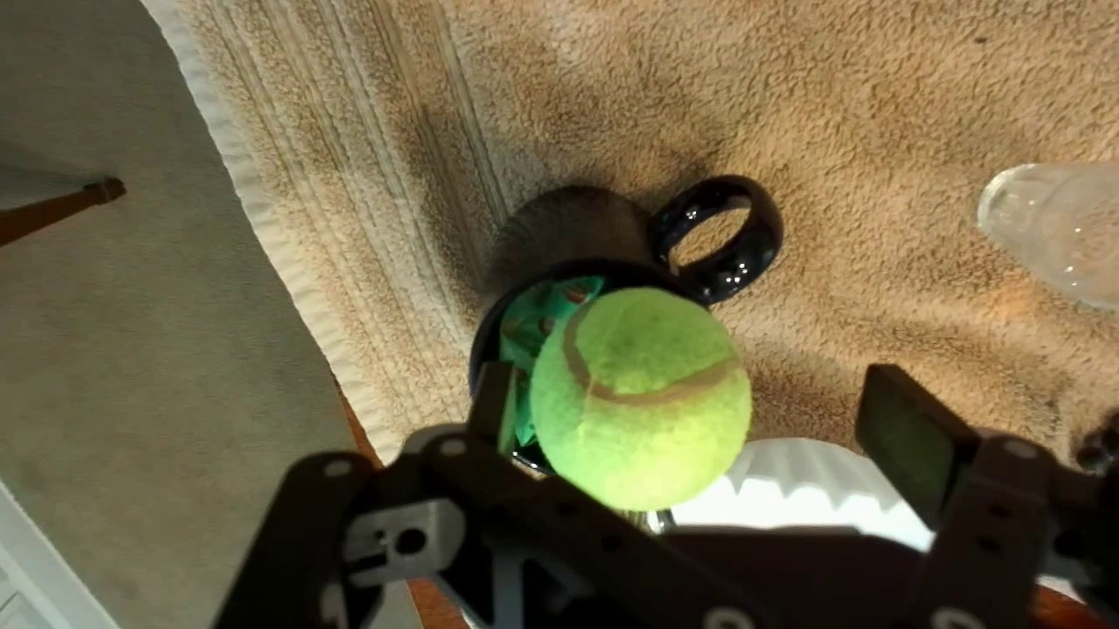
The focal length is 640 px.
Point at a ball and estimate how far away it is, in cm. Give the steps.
Position in the image: (643, 436)
Edge pixels: (568, 318), (713, 481)
Size in the image = √((713 - 568)² + (481 - 318)²) = 218 px
Actual size ≈ 5.9 cm
Distance from the camera = focal length × actual size / size in the image = 640 × 5.9 / 218 = 17.3 cm
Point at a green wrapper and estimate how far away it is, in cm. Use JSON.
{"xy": [524, 336], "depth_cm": 21.3}
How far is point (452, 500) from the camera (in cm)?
10.7
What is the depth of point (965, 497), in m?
0.094
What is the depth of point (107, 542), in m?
1.352
